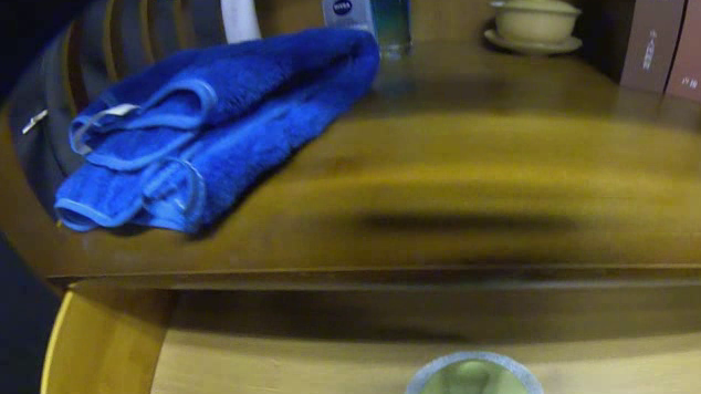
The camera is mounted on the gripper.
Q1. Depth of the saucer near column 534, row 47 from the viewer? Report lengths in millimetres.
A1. roughly 257 mm

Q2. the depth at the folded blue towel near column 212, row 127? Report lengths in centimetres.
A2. roughly 15.8 cm

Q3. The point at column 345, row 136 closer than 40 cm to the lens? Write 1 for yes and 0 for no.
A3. 1

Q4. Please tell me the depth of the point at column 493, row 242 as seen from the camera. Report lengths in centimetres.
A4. roughly 10.0 cm

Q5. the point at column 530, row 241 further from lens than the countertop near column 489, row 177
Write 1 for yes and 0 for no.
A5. 0

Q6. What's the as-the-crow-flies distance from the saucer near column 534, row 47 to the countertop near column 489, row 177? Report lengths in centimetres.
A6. roughly 21.2 cm

